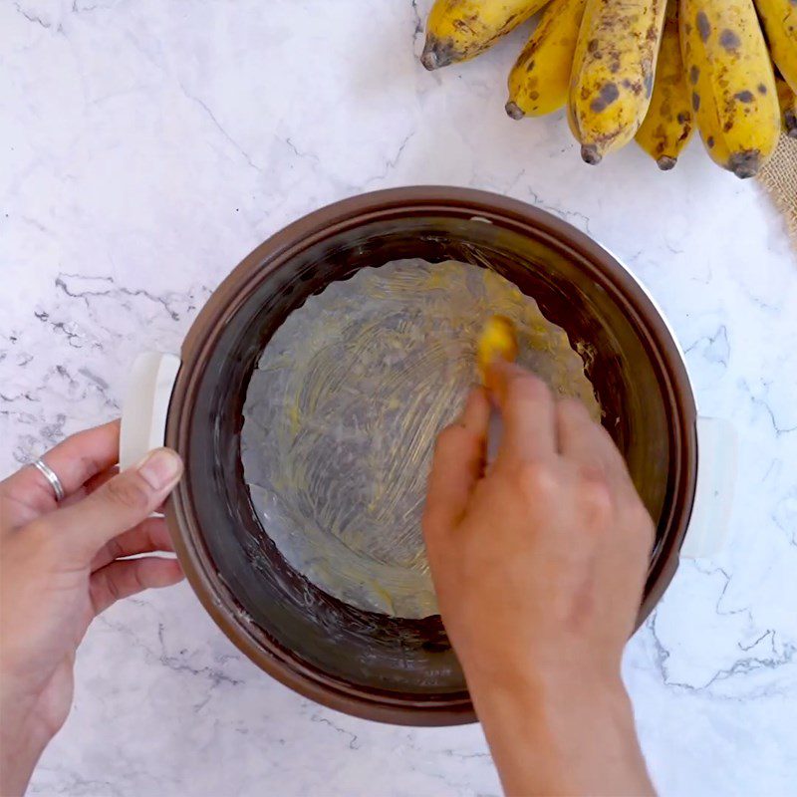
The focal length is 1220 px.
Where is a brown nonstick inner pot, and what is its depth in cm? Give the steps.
Position in the image: (226, 367)
Edge pixels: (214, 618), (597, 247)
Span in the image = sqrt((597 - 214)^2 + (618 - 247)^2) = 533 px
Actual span: about 25.0 cm
Distance = focal length * actual span / span in the image = 1220 * 25.0 / 533 = 57.2 cm
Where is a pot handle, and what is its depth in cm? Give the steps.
Position in the image: (712, 489)
Edge pixels: (703, 557), (720, 418)
Span in the image = sqrt((720 - 703)^2 + (557 - 418)^2) = 140 px
Actual span: about 6.2 cm
Distance = focal length * actual span / span in the image = 1220 * 6.2 / 140 = 54.0 cm
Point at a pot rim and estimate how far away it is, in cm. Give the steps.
Position in the image: (285, 253)
Edge pixels: (229, 636), (564, 221)
Span in the image = sqrt((564 - 229)^2 + (636 - 221)^2) = 533 px
Actual span: about 23.7 cm
Distance = focal length * actual span / span in the image = 1220 * 23.7 / 533 = 54.2 cm
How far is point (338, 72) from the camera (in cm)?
63.5
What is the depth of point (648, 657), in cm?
65.2
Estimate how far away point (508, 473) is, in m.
0.506
